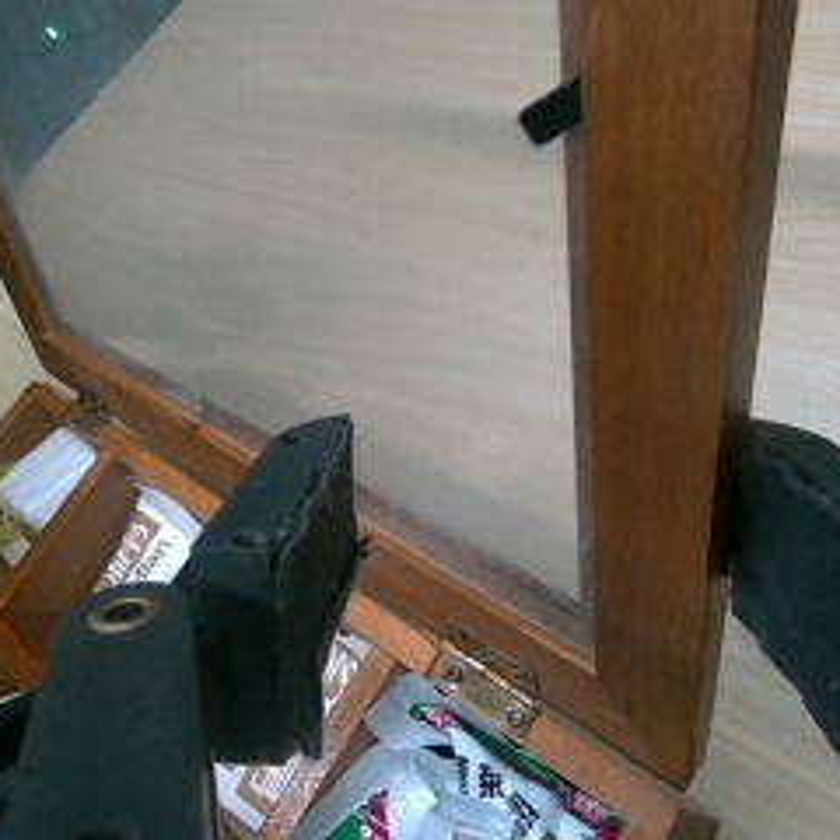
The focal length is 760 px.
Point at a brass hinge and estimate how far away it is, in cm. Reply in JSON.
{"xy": [474, 673], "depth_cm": 15.3}
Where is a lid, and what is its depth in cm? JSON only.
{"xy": [299, 243], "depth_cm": 12.5}
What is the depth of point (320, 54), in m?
0.096
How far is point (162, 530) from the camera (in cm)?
23.2
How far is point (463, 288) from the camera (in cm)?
9.5
